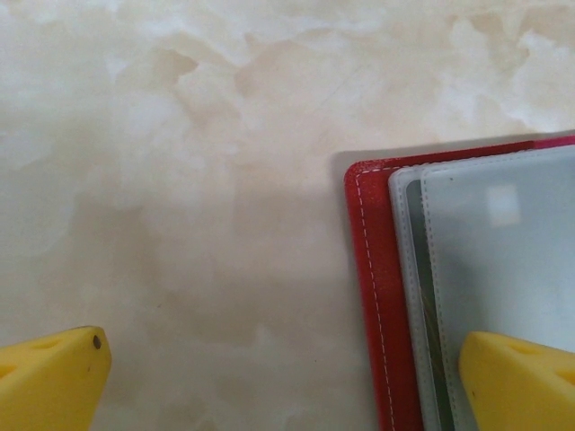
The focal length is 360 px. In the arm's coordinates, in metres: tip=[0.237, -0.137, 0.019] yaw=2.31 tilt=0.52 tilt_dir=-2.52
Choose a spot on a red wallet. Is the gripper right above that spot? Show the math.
Red wallet: pixel (366, 177)
Spot straight below the gripper: (282, 337)
Error right in the image ≈ 0.023 m
Error up in the image ≈ 0.047 m
Image right, in the arm's axes = (cos(yaw), sin(yaw)) = (cos(2.31), sin(2.31)) = (-0.674, 0.739)
Image up, in the arm's axes = (-sin(yaw), cos(yaw)) = (-0.739, -0.674)
Move = error right × image right + error up × image up = 0.023 × (-0.674, 0.739) + 0.047 × (-0.739, -0.674) = (-0.050, -0.015) m
New position = tip + move = (0.237, -0.137) + (-0.050, -0.015) = (0.187, -0.152) m
Distance to move = √((-0.050)² + (-0.015)²) = 0.052 m
Lined up (within 0.02 m)? 0.052 ≥ 0.02, so no
